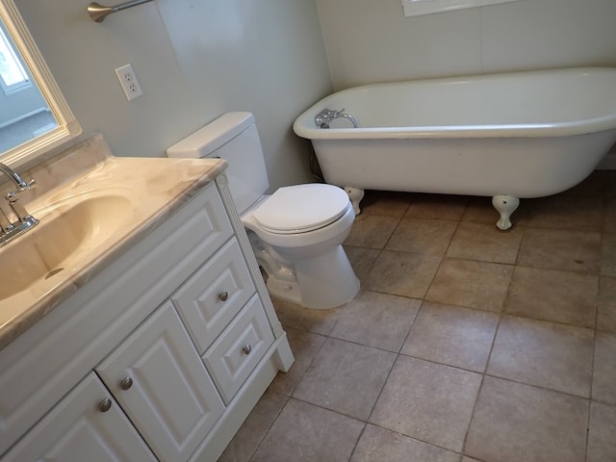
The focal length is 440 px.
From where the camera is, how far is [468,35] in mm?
2332

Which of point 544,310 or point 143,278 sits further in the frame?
point 544,310

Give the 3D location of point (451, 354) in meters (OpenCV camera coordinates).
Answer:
(0.52, 0.45, 1.59)

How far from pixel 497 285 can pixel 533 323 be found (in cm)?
24

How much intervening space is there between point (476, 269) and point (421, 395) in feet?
2.32

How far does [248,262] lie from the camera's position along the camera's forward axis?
143cm

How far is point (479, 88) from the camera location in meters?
2.35

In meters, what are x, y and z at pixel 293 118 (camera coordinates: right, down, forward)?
(-0.08, -0.63, 2.47)

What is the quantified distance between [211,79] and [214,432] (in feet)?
4.60

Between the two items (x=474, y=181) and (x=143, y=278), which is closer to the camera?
(x=143, y=278)

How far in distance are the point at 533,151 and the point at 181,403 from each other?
1.64m

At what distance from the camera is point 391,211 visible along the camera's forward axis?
98.6 inches

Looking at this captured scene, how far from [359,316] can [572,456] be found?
34.2 inches

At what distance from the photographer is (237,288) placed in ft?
4.58

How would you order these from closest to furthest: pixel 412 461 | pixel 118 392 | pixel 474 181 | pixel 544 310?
pixel 118 392
pixel 412 461
pixel 544 310
pixel 474 181

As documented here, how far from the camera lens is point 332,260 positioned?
184 cm

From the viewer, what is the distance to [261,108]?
7.26 feet

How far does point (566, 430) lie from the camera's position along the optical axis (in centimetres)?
128

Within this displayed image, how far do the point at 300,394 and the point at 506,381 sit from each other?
71 cm

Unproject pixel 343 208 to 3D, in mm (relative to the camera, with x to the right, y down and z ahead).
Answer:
(138, -89, 1712)

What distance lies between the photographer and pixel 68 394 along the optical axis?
94cm

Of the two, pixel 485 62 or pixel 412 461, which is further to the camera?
pixel 485 62

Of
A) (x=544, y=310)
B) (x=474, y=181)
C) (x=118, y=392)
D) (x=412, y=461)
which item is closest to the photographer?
(x=118, y=392)
